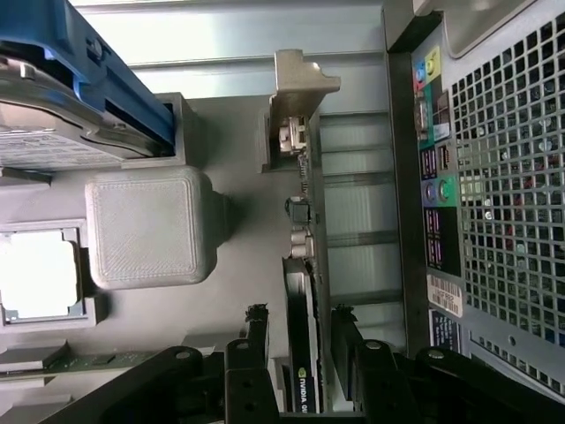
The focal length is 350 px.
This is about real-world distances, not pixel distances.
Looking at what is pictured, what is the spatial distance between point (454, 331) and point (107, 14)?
0.979 feet

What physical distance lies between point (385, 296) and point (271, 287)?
0.077 m

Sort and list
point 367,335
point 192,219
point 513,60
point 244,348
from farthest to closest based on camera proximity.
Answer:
point 367,335 > point 513,60 > point 244,348 > point 192,219

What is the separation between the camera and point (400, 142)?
21.3 centimetres

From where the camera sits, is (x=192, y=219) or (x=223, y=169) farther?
(x=223, y=169)

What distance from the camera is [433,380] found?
0.308 feet

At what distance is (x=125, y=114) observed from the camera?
0.403 feet

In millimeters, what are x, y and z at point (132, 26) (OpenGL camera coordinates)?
(-97, 124, -225)

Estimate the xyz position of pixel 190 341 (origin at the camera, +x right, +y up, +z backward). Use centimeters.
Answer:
(-5.6, -7.6, -21.1)

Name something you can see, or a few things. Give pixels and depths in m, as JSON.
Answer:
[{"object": "gpu", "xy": [302, 372], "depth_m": 0.151}]

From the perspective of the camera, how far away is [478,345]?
0.568ft

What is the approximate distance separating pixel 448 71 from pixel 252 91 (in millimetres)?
116

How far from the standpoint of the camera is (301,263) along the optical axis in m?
0.155

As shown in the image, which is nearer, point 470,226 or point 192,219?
point 192,219

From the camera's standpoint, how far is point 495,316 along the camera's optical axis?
0.154m

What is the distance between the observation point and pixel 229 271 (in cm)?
22.1

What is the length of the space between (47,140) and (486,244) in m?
0.187

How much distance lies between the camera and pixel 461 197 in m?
0.174
